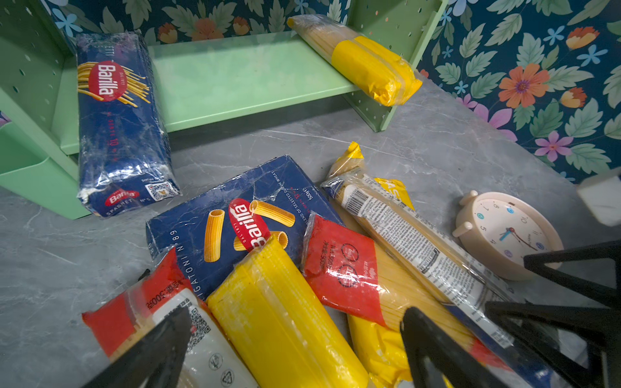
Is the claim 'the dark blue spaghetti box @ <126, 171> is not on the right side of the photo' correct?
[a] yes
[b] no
a
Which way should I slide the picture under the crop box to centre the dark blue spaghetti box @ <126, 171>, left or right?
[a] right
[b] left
a
